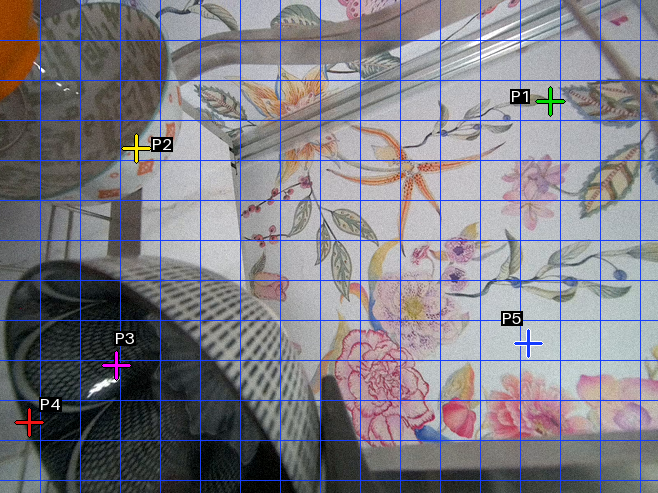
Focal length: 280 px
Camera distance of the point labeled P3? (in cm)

About 10.7 centimeters.

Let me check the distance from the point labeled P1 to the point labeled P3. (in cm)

About 54.9 centimeters.

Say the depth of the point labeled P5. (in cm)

About 38.0 centimeters.

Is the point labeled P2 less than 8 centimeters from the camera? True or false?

False.

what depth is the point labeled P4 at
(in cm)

About 9.0 centimeters.

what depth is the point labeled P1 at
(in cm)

About 40.6 centimeters.

